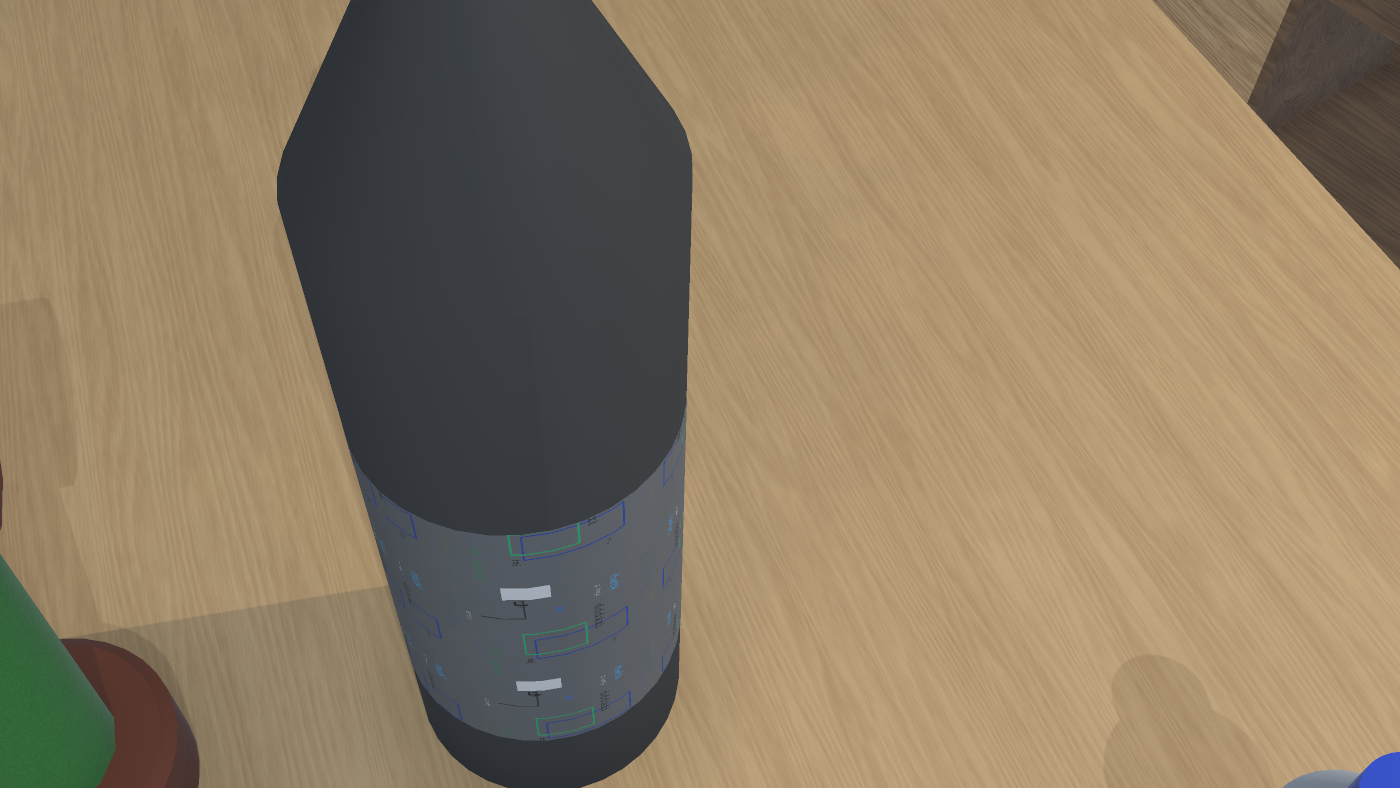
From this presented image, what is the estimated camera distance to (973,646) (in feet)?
1.620

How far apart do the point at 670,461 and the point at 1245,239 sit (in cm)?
37.2

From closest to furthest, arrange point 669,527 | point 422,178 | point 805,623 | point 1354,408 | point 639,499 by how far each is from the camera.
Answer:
1. point 422,178
2. point 639,499
3. point 669,527
4. point 805,623
5. point 1354,408

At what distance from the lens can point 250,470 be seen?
1.746ft

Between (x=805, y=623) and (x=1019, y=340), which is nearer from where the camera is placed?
(x=805, y=623)

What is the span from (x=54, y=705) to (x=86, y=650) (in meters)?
0.063

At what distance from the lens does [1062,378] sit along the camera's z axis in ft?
1.868

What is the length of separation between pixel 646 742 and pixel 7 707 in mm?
192

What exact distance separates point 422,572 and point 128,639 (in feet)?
0.600

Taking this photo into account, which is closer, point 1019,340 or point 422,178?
point 422,178

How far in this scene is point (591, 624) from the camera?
0.378 meters

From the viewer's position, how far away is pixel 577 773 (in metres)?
0.449

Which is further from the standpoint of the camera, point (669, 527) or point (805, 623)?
point (805, 623)

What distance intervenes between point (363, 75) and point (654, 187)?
0.199 ft

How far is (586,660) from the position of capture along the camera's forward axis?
39.3 centimetres

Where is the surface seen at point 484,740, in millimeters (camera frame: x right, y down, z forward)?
(-66, 106, 433)

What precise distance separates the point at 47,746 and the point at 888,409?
318mm

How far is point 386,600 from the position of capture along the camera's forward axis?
1.638 ft

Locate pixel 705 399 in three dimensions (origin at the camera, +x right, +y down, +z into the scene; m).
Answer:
(0.002, 0.002, 0.558)

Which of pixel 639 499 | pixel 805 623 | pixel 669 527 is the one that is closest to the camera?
pixel 639 499

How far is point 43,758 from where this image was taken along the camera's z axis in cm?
39.1

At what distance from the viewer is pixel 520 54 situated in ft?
0.842

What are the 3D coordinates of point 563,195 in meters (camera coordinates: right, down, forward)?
(-0.026, -0.038, 0.270)
